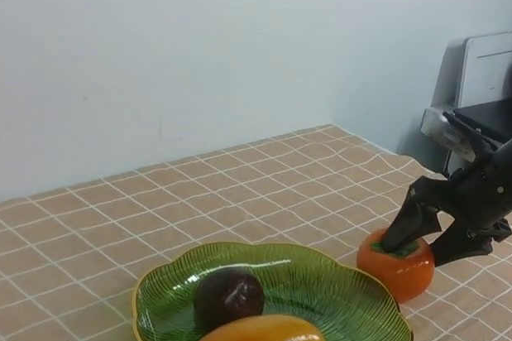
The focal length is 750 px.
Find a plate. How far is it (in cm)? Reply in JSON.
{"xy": [317, 290], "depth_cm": 74.8}
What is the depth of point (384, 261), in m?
0.749
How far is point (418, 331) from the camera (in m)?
0.786
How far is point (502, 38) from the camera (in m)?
1.427
